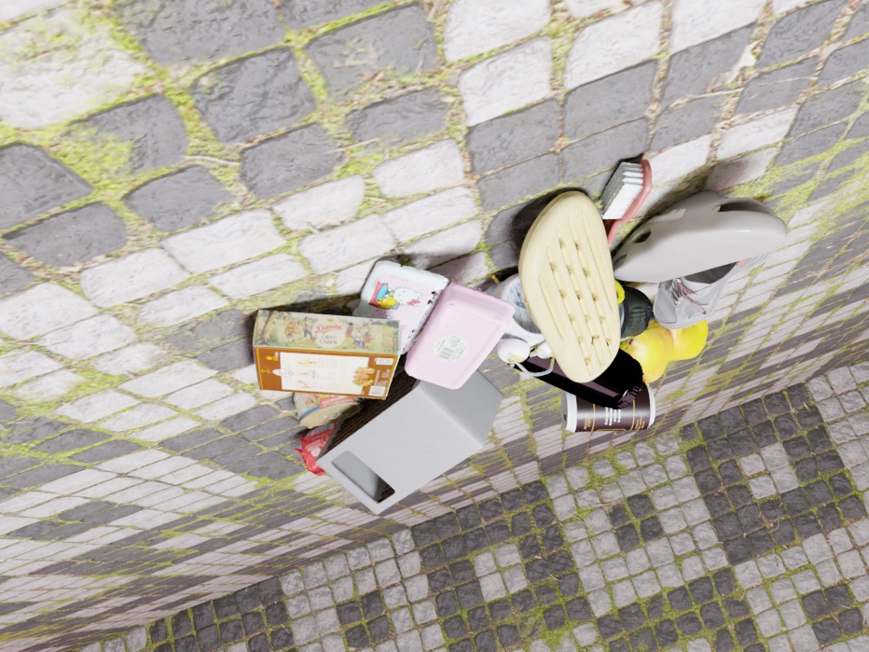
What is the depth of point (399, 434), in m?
1.103
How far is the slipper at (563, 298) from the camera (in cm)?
92.2
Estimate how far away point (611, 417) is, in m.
1.226
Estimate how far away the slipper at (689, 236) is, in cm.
97.6
